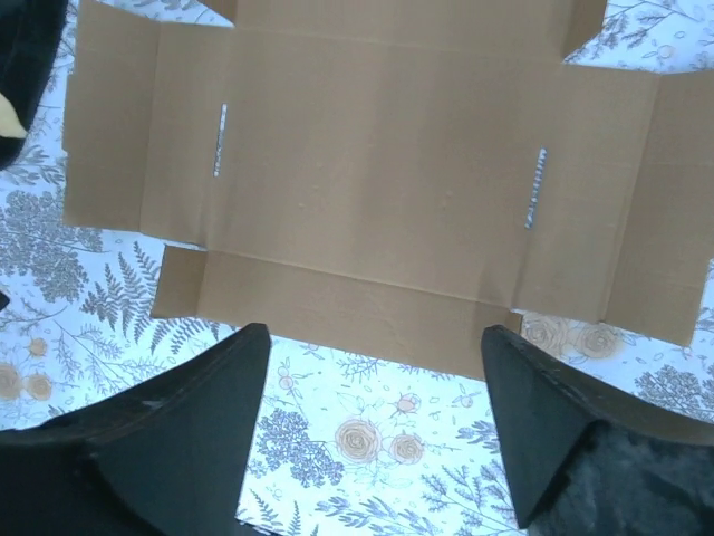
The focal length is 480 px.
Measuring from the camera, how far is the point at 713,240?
28.5 cm

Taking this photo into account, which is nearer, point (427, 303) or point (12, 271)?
point (427, 303)

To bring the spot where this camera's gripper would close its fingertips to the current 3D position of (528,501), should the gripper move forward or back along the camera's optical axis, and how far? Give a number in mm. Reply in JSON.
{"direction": "back", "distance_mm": 43}

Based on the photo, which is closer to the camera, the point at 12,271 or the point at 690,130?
the point at 690,130

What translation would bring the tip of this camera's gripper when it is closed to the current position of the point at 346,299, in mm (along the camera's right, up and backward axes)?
(-14, -6, -241)

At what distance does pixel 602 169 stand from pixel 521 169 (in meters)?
0.057

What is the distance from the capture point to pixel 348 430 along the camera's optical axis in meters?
0.405

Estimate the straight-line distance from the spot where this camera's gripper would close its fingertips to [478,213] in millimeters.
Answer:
237

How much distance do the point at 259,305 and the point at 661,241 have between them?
0.304 metres

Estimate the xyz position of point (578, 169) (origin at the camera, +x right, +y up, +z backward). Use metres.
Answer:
(0.160, 0.071, -0.342)

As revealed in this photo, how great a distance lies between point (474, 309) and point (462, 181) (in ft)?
0.322

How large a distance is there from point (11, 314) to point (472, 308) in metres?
0.434

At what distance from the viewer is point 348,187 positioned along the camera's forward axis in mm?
383

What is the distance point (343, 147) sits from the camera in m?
0.381

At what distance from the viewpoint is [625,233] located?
33.8cm

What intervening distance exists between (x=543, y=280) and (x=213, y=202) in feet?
0.898

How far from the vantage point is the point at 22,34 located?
43.3 centimetres

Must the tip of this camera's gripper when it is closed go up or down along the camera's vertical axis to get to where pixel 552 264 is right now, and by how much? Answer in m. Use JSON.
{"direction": "up", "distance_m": 0.023}

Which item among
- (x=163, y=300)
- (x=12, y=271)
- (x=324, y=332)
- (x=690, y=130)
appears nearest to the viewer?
(x=690, y=130)

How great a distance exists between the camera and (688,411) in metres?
0.340

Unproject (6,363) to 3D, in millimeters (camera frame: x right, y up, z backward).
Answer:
(-343, -94, -482)

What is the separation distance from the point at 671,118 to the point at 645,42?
2.24 inches

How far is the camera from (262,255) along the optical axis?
40.4 cm

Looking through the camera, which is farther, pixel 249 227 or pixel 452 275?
pixel 249 227

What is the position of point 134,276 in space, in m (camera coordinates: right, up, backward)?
(-0.198, -0.008, -0.438)

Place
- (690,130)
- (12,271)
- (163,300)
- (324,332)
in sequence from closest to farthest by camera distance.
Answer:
(690,130) → (163,300) → (324,332) → (12,271)

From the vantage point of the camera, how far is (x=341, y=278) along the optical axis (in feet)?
1.279
